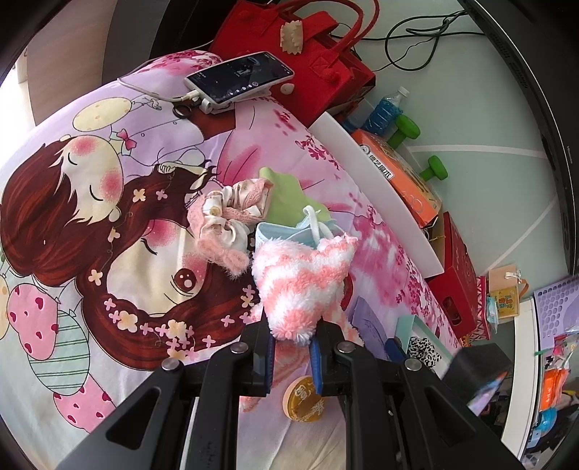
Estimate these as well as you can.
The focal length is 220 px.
(1) What's the straight distance from the spot at pixel (x=412, y=123) over to the spot at pixel (x=388, y=195)?
[A] 276 mm
[B] 484 mm
Solution: A
(2) What's the straight distance from the spot at pixel (x=215, y=105) over to the spot at pixel (x=232, y=338)?
[A] 253 mm
[B] 176 mm
Solution: A
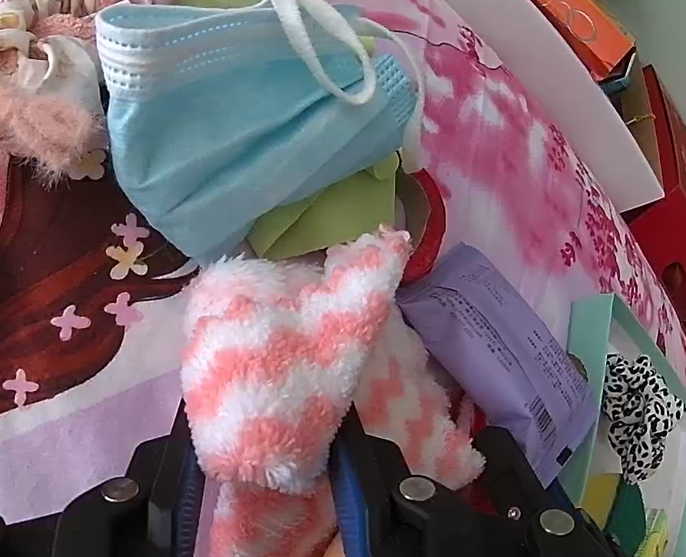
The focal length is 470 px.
(3) What's the straight distance from the spot at pixel (x=154, y=435) over to the spot at pixel (x=594, y=4)?
[A] 217 mm
[B] 390 mm
[C] 121 mm
Solution: B
(4) What's the straight distance from the spot at pixel (x=334, y=82) over to the spot at pixel (x=558, y=288)?
[A] 371 mm
[B] 205 mm
[C] 670 mm
[D] 1211 mm
Solution: B
